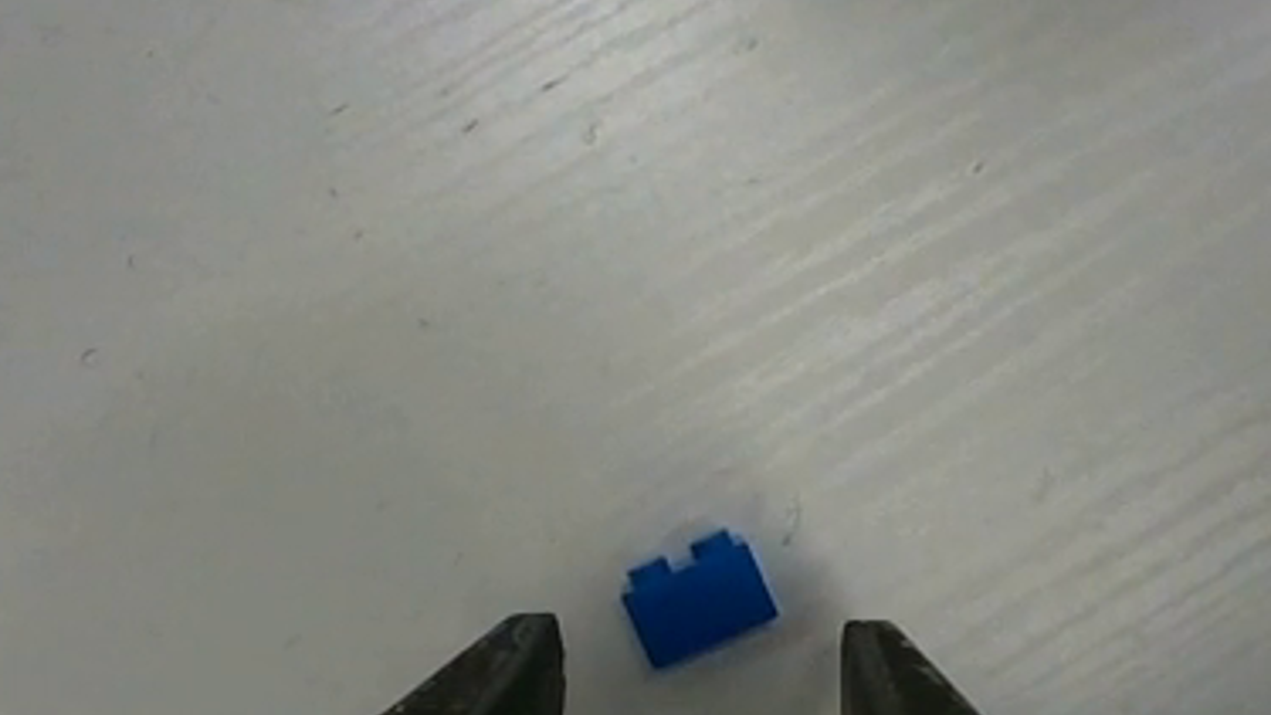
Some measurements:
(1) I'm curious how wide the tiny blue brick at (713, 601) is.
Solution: 1.0 centimetres
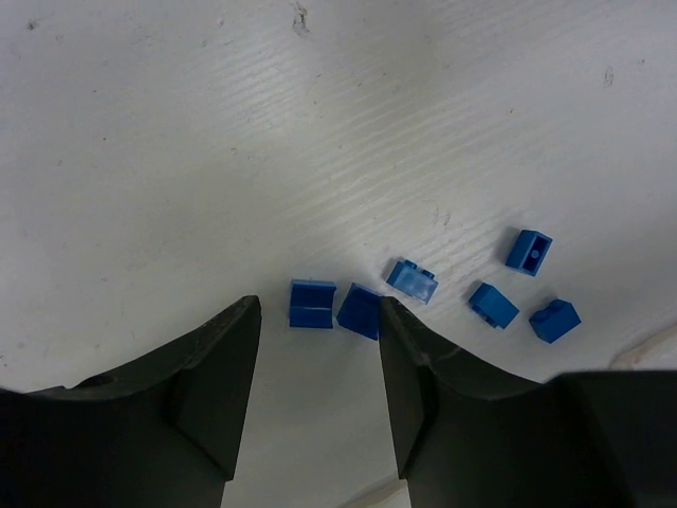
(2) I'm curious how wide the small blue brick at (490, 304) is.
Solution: 1.2 centimetres
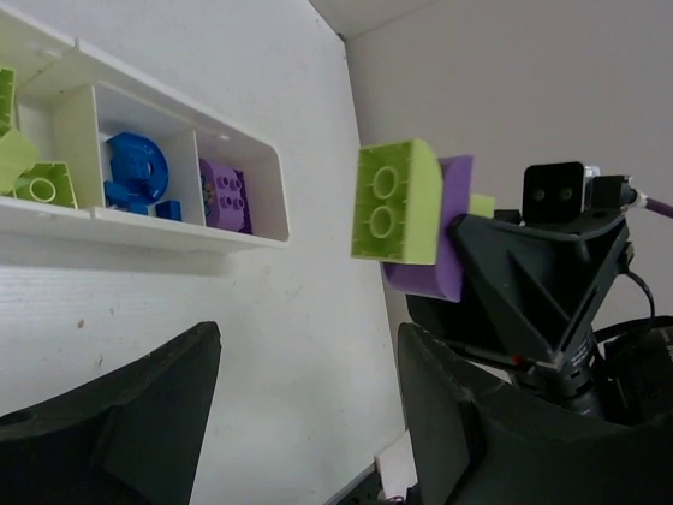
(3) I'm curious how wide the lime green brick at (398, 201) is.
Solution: 3.4 centimetres
